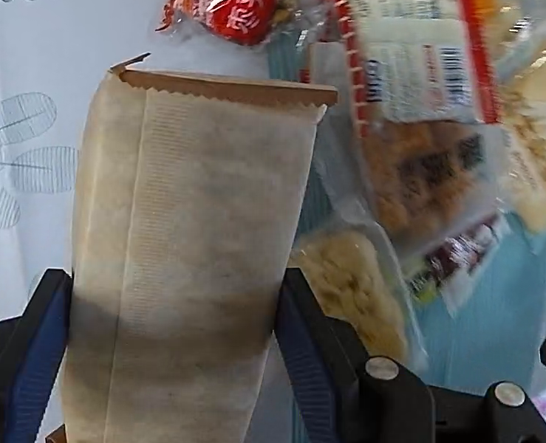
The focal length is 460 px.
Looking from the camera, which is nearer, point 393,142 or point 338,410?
point 338,410

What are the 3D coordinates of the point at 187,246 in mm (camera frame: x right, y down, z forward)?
(-19, 6, 101)

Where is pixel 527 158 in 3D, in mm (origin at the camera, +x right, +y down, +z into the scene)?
(168, -34, 261)

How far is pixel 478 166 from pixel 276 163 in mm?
166

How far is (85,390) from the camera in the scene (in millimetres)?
108

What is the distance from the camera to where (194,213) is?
100 mm

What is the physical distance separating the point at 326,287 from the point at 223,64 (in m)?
0.122

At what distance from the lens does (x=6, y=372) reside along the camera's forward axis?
0.068m

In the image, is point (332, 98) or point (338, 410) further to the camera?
point (332, 98)

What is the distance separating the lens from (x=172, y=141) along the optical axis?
3.77 inches

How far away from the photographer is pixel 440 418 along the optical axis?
0.076 meters

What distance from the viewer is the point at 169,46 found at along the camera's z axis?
21.2cm

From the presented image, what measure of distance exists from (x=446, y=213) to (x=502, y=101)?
8.1 centimetres

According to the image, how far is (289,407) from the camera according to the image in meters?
0.266

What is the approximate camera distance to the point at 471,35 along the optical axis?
19.6 cm

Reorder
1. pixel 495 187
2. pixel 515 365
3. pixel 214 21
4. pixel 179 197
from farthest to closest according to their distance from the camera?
pixel 515 365
pixel 495 187
pixel 214 21
pixel 179 197

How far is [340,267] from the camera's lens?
215 mm

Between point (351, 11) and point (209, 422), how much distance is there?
163mm

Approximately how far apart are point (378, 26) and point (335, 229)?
0.095 meters

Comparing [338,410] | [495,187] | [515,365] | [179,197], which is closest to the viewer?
[338,410]

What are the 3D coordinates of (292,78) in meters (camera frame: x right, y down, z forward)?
(0.012, -0.075, 0.234)
